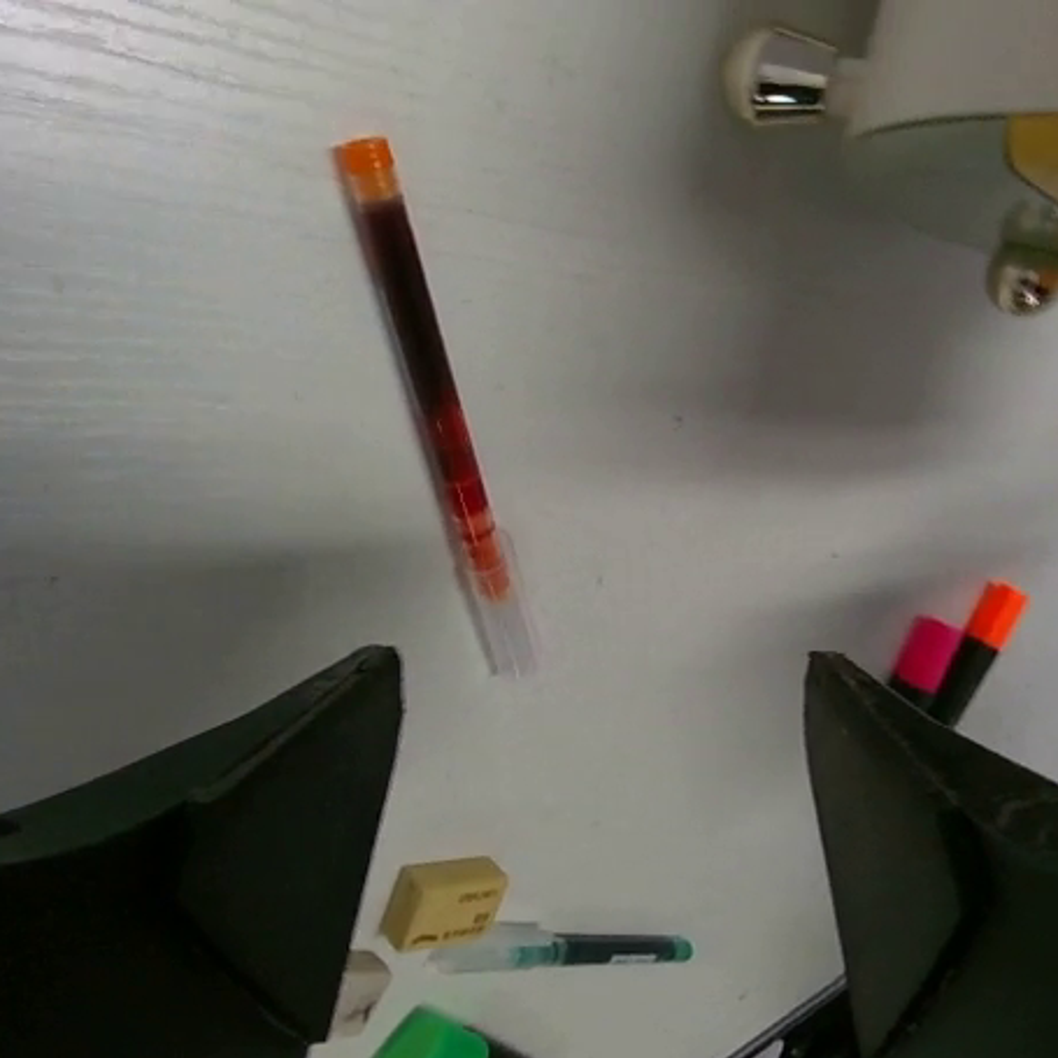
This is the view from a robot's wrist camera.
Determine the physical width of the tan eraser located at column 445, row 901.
Roughly 24 mm.
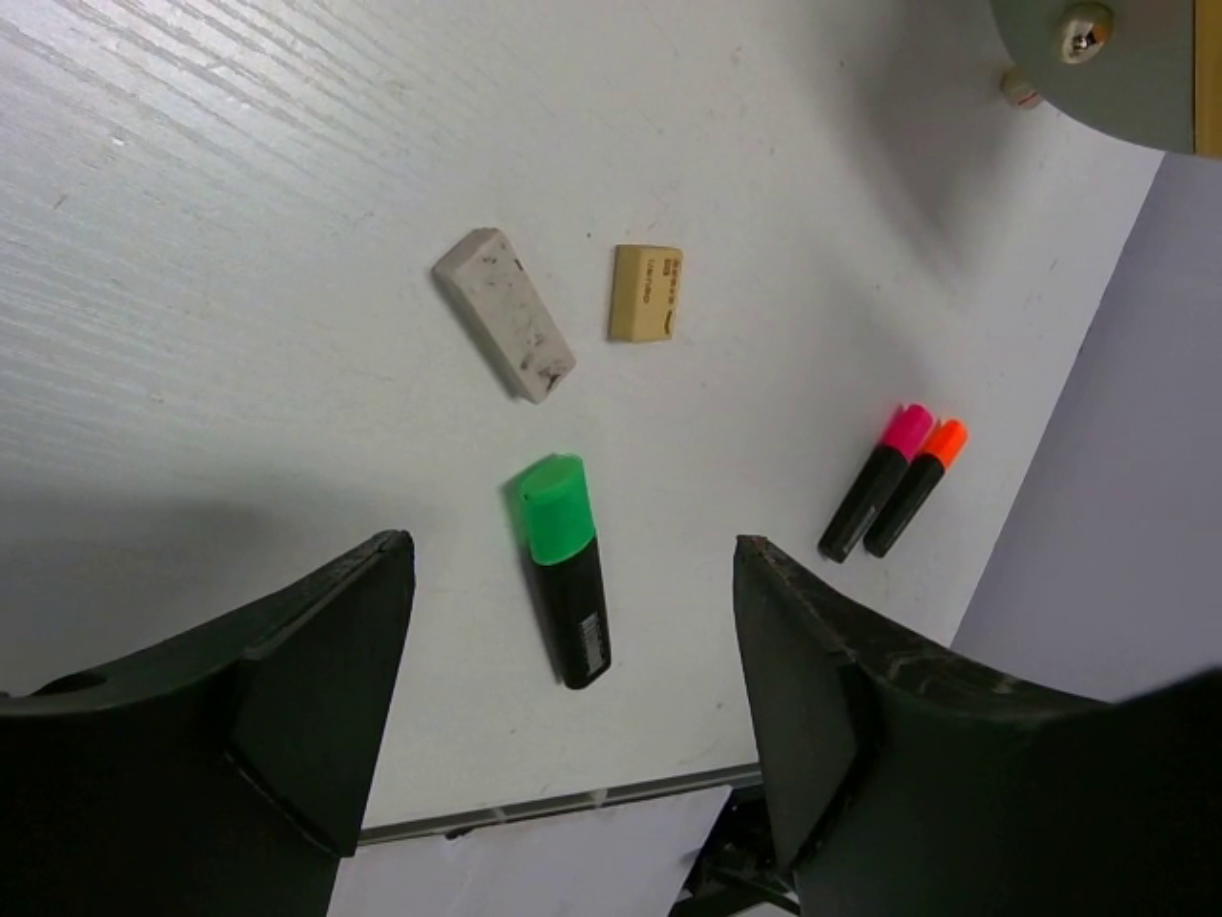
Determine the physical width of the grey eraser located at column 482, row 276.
Roughly 22 mm.
